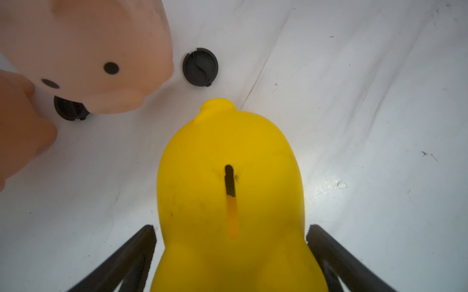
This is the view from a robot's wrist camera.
<question>how much sideways and how much vertical for the gripper to target the peach-pink piggy bank at column 91, row 49
A: 2.9 inches left, 3.6 inches down
B: 2.9 inches right, 3.6 inches down
C: 2.9 inches right, 3.6 inches up
D: 2.9 inches left, 3.6 inches up</question>
<answer>D</answer>
<question>If the end effector travels 2 inches straight along where it's pointed, does it stop short of the peach-pink piggy bank at column 91, row 49?
A: No
B: Yes</question>
<answer>A</answer>
